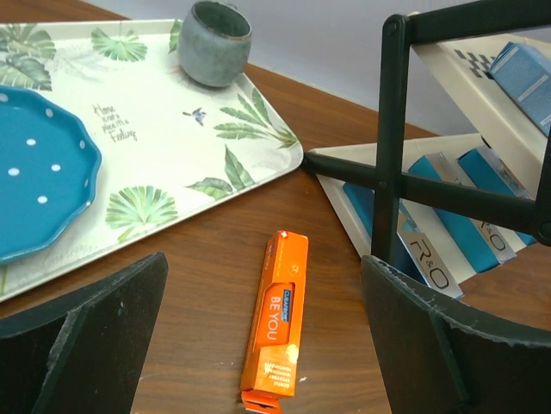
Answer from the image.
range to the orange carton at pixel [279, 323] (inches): 12.6
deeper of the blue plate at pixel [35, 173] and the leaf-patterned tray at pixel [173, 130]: leaf-patterned tray
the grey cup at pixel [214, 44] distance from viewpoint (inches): 16.3
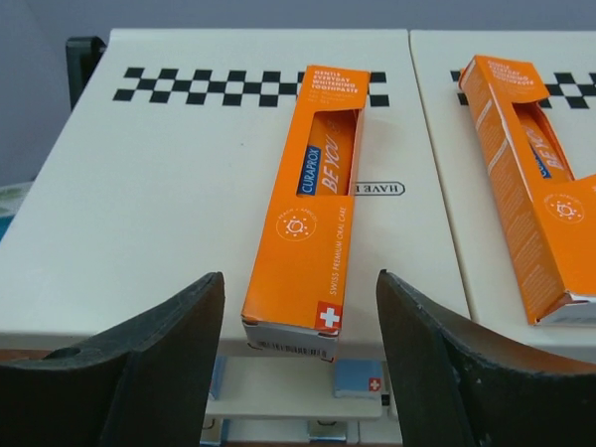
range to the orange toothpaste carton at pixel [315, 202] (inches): 6.5
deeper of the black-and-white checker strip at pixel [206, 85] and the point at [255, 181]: black-and-white checker strip at pixel [206, 85]
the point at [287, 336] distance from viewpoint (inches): 5.5
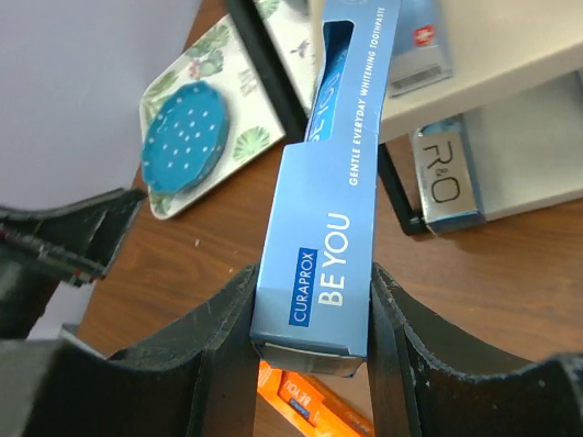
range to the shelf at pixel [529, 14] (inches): 8.5
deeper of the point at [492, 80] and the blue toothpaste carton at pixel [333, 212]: point at [492, 80]
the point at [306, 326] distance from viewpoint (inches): 4.4
